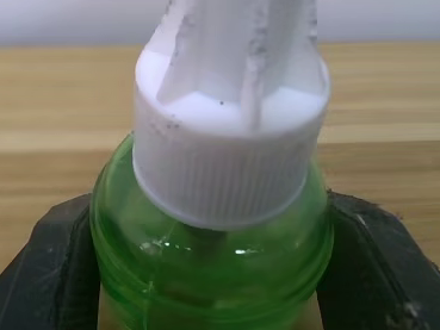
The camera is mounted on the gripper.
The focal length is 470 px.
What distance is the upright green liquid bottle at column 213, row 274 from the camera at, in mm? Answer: 69
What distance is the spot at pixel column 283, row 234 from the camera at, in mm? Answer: 72
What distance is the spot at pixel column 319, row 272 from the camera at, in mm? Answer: 78
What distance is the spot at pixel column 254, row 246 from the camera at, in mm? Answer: 70
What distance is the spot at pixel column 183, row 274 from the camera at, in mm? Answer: 69
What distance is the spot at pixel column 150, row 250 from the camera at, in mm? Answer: 69
